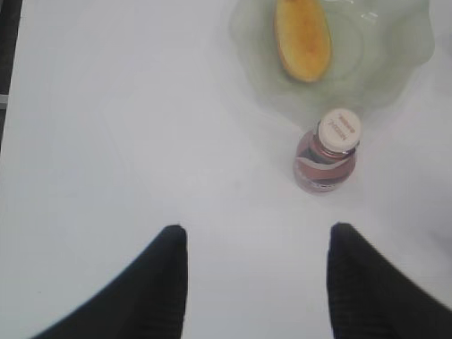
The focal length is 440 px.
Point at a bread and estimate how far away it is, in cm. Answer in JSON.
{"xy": [301, 29], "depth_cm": 46.7}
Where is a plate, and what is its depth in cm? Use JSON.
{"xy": [375, 3], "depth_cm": 52.5}
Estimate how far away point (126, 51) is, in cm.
54.2
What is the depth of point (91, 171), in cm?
50.4
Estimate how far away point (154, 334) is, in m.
0.086
